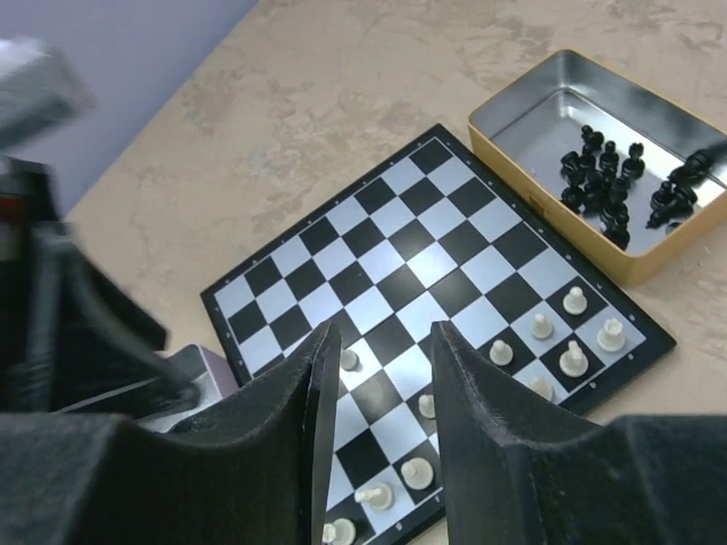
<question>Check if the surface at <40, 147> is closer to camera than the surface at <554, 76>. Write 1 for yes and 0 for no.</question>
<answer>0</answer>
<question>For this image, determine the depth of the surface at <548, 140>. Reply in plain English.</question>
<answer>About 43.4 centimetres from the camera.</answer>
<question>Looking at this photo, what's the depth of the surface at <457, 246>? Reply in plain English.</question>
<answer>Somewhere near 40.0 centimetres.</answer>
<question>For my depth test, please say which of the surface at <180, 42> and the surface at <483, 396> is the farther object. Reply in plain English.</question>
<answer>The surface at <180, 42>, I'd say.</answer>
